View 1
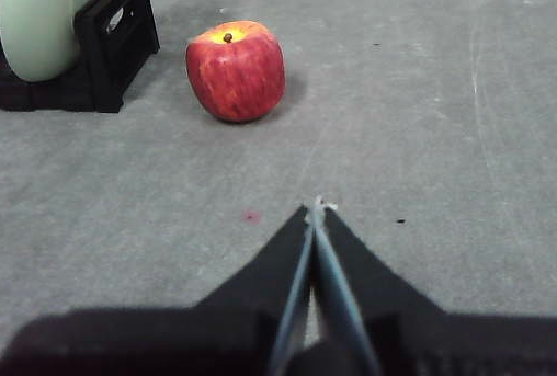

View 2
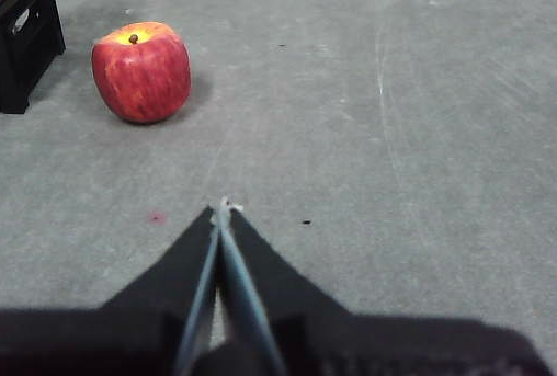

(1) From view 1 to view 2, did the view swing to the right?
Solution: Yes.
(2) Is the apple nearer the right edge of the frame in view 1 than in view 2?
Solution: Yes.
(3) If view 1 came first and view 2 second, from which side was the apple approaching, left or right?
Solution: Right.
